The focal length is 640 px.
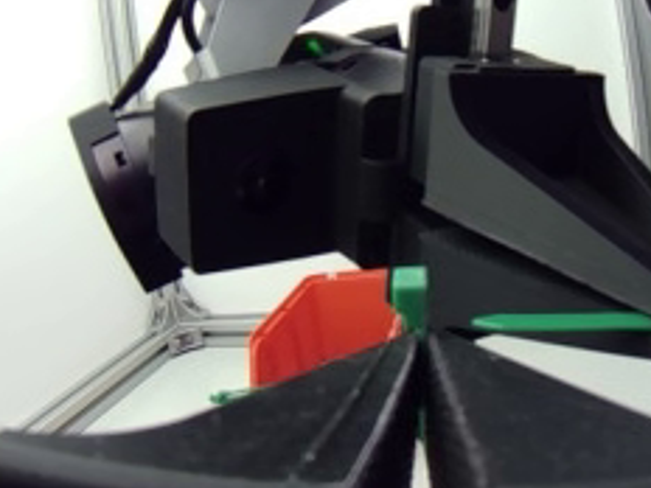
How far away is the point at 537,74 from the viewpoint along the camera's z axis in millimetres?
134

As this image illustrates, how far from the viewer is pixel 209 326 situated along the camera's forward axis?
955 mm

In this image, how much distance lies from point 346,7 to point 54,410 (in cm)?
63.6

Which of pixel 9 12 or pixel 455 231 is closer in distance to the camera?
pixel 455 231

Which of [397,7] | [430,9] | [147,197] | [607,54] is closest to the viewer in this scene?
[430,9]

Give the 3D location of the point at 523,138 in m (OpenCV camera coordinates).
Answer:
(0.044, -0.023, 0.136)

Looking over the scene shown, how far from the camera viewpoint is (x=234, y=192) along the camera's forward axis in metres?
0.154

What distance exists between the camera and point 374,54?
7.57 inches

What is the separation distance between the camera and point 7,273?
708 millimetres

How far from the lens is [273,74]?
17.0cm

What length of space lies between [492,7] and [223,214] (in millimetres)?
82

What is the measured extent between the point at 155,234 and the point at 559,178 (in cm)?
13.4

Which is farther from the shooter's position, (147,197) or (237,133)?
(147,197)

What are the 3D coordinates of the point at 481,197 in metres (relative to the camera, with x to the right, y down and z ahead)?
(0.032, -0.009, 0.127)

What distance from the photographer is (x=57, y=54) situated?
80.3cm

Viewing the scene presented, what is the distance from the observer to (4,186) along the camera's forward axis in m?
0.711

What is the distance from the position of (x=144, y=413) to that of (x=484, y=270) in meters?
0.721

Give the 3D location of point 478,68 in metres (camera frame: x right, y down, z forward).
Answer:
(0.032, -0.037, 0.128)

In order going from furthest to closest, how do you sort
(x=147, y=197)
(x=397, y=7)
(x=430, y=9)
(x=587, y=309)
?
(x=397, y=7) → (x=147, y=197) → (x=430, y=9) → (x=587, y=309)

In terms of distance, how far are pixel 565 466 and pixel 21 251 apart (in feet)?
2.607

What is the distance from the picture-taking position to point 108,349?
874 mm

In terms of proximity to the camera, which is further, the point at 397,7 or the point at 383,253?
the point at 397,7

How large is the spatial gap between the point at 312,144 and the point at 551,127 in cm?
6.0
